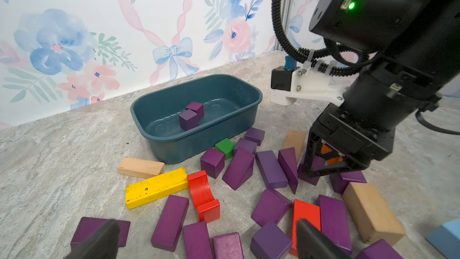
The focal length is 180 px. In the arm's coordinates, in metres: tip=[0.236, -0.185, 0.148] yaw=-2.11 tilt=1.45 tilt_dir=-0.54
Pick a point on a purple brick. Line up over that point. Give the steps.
Purple brick: at (165, 237)
Where the gripper would land: below the picture
Gap right in the picture: about -0.057 m
Gap up in the picture: about 0.056 m
Picture right, in the arm's axes = (cos(yaw), sin(yaw)) = (cos(-2.11), sin(-2.11)) = (-0.513, -0.858)
Picture up, in the arm's axes = (-sin(yaw), cos(yaw)) = (0.858, -0.513)
Move = gap right * picture right + gap up * picture up = -0.057 * (-0.513, -0.858) + 0.056 * (0.858, -0.513) = (0.077, 0.020) m
New position = tip + move = (0.236, -0.185) + (0.077, 0.020) = (0.313, -0.165) m
Length of the move = sqrt(0.077^2 + 0.020^2) = 0.080 m
Lined up before moving (within 0.02 m)? 0.080 >= 0.02, so no
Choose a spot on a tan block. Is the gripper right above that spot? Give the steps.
Tan block: at (377, 224)
Where the gripper would land: below the picture
Gap right in the picture: about 0.177 m
Gap up in the picture: about 0.055 m
Picture right, in the arm's axes = (cos(yaw), sin(yaw)) = (cos(-2.11), sin(-2.11)) = (-0.513, -0.858)
Picture up, in the arm's axes = (-sin(yaw), cos(yaw)) = (0.858, -0.513)
Move = gap right * picture right + gap up * picture up = 0.177 * (-0.513, -0.858) + 0.055 * (0.858, -0.513) = (-0.044, -0.180) m
New position = tip + move = (0.236, -0.185) + (-0.044, -0.180) = (0.192, -0.365) m
Length of the move = sqrt((-0.044)^2 + (-0.180)^2) = 0.185 m
Lined up (within 0.02 m)? 0.185 >= 0.02, so no
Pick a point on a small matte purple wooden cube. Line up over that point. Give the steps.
Small matte purple wooden cube: at (274, 204)
Where the gripper would land: below the picture
Gap right in the picture: about 0.076 m
Gap up in the picture: about 0.084 m
Picture right, in the arm's axes = (cos(yaw), sin(yaw)) = (cos(-2.11), sin(-2.11)) = (-0.513, -0.858)
Picture up, in the arm's axes = (-sin(yaw), cos(yaw)) = (0.858, -0.513)
Move = gap right * picture right + gap up * picture up = 0.076 * (-0.513, -0.858) + 0.084 * (0.858, -0.513) = (0.033, -0.108) m
New position = tip + move = (0.236, -0.185) + (0.033, -0.108) = (0.269, -0.293) m
Length of the move = sqrt(0.033^2 + (-0.108)^2) = 0.113 m
Lined up before moving (within 0.02 m)? 0.113 >= 0.02, so no
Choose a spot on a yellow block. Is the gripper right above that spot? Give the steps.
Yellow block: at (156, 187)
Where the gripper would land: below the picture
Gap right in the picture: about -0.081 m
Gap up in the picture: about 0.120 m
Picture right, in the arm's axes = (cos(yaw), sin(yaw)) = (cos(-2.11), sin(-2.11)) = (-0.513, -0.858)
Picture up, in the arm's axes = (-sin(yaw), cos(yaw)) = (0.858, -0.513)
Move = gap right * picture right + gap up * picture up = -0.081 * (-0.513, -0.858) + 0.120 * (0.858, -0.513) = (0.145, 0.008) m
New position = tip + move = (0.236, -0.185) + (0.145, 0.008) = (0.381, -0.177) m
Length of the move = sqrt(0.145^2 + 0.008^2) = 0.145 m
Lined up (within 0.02 m)? 0.145 >= 0.02, so no
